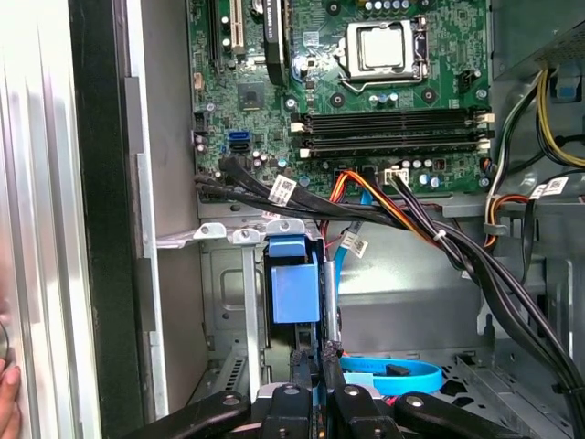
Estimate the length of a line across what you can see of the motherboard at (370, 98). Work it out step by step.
Real size: about 24.4 cm
Endpoints: (193, 98), (488, 98)
Size in the image = 488 - 193 = 295 px
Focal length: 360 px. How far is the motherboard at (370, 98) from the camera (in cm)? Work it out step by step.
Depth = focal length * real size / size in the image = 360 * 24.4 / 295 = 29.8 cm
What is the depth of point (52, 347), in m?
0.33
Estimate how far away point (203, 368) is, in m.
0.29
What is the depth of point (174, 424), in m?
0.09
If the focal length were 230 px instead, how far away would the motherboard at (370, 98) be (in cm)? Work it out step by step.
Depth = focal length * real size / size in the image = 230 * 24.4 / 295 = 19.0 cm
